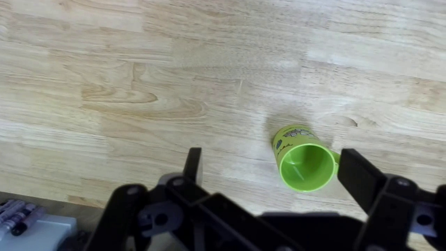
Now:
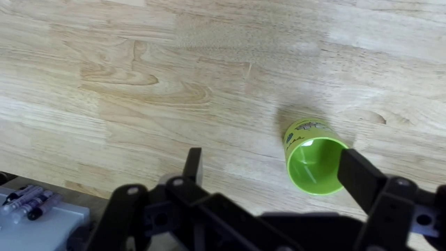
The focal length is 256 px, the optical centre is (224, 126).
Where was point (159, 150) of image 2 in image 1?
[160, 161]
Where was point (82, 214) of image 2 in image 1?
[69, 225]
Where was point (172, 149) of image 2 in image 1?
[173, 159]
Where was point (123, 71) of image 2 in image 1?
[123, 91]
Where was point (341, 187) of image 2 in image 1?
[326, 183]
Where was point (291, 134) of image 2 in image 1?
[280, 140]
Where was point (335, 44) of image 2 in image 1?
[313, 61]
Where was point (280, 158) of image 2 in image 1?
[270, 160]
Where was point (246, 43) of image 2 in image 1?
[236, 62]
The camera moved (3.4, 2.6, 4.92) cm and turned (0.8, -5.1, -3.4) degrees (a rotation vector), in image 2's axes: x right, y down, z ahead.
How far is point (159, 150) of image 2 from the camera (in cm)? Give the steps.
Match in image 1: (160, 161)
Lens distortion: small
Corrected for the turn = (160, 161) rotated by (-0.8, 5.1, 3.4) degrees = (182, 161)
Shift in x = 182 - 159 = 23 px
Pixels from centre = 182 - 224 = -42 px
Depth = (focal length * move right - pixels from centre * move ahead) / shift = (256 * 3.4 - (-42) * 4.92) / 23 = (870.4 - (-206.64)) / 23 = 1077.04 / 23 = 46.8 cm
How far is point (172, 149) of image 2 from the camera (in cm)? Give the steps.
Match in image 1: (173, 159)
Lens distortion: small
Corrected for the turn = (173, 159) rotated by (-0.8, 5.1, 3.4) degrees = (194, 160)
Shift in x = 194 - 172 = 22 px
Pixels from centre = 194 - 224 = -30 px
Depth = (focal length * move right - pixels from centre * move ahead) / shift = (256 * 3.4 - (-30) * 4.92) / 22 = (870.4 - (-147.6)) / 22 = 1018 / 22 = 46.3 cm
